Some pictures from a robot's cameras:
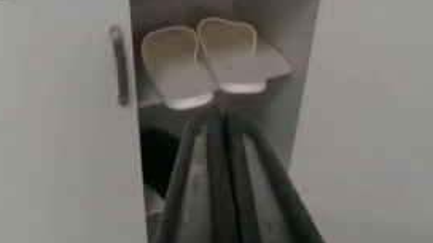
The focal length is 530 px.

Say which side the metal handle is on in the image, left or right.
left
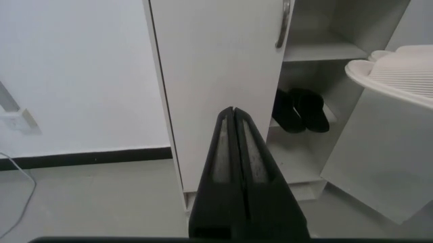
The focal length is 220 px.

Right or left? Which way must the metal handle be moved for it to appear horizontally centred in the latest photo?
left
